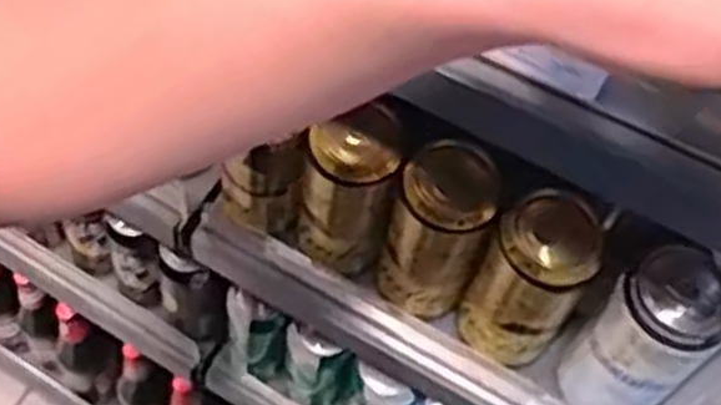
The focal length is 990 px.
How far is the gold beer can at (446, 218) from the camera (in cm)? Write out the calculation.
Edges: (465, 140), (416, 317)
Real size ≈ 12.3 cm
Size in the image = √((465 - 416)² + (317 - 140)²) = 184 px
Depth = focal length × real size / size in the image = 990 × 12.3 / 184 = 66.2 cm
